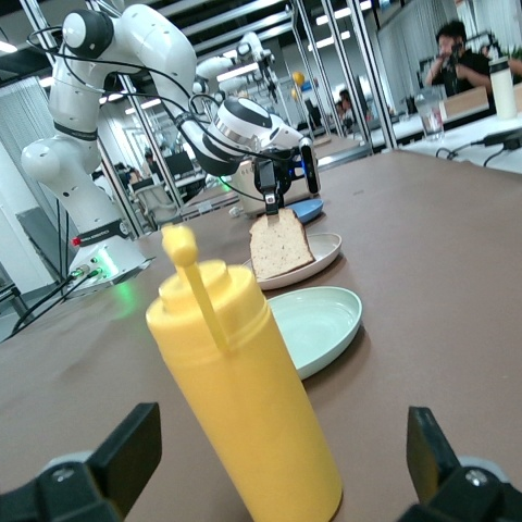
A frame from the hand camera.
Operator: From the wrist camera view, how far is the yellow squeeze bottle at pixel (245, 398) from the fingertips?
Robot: 0.062 m
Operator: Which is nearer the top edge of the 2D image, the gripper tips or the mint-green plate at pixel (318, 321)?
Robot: the mint-green plate at pixel (318, 321)
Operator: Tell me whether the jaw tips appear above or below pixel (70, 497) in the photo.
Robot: above
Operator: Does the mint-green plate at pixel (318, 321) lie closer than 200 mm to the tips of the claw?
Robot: no
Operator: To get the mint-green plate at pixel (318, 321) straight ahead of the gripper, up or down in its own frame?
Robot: down
